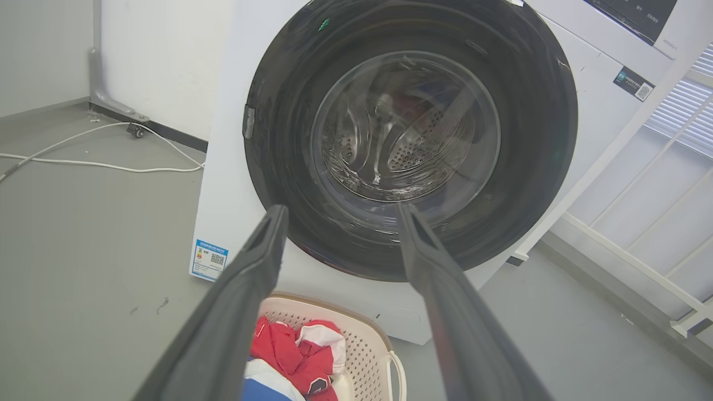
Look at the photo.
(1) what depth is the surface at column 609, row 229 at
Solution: About 58.0 in.
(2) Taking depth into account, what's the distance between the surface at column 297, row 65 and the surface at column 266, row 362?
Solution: About 18.4 in.
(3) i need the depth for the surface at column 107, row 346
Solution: About 18.5 in.
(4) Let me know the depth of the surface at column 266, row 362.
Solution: About 17.5 in.
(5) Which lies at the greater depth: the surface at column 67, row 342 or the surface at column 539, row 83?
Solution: The surface at column 67, row 342.
